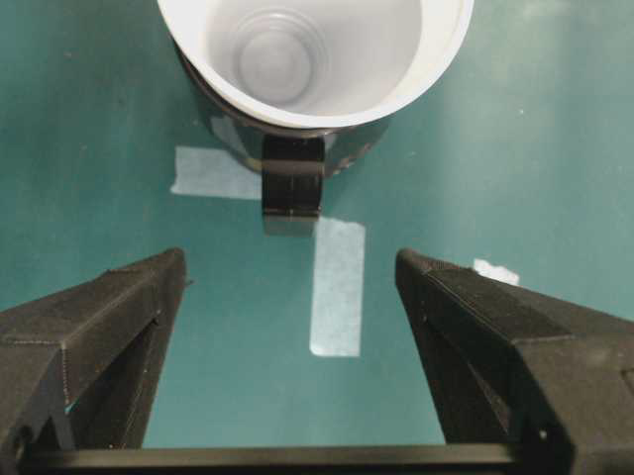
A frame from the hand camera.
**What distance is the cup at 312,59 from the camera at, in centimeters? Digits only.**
22.8

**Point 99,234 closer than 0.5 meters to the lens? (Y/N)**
Y

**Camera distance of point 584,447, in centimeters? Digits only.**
6.6

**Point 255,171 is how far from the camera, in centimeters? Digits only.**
22.9

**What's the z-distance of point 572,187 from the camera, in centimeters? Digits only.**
23.1

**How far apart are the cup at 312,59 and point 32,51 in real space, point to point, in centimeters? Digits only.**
10.4

